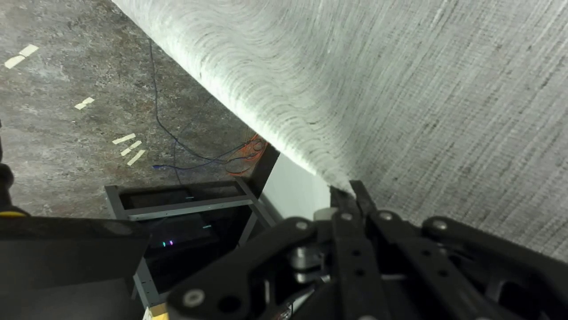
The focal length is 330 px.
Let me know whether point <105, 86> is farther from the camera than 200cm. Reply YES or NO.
NO
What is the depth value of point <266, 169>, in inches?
Roughly 84in.
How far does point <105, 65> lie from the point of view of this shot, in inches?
52in, roughly.
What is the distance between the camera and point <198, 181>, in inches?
Looks like 78in.
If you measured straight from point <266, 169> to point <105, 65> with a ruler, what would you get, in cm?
About 111cm, straight-line.
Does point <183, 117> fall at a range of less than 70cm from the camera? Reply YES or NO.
NO
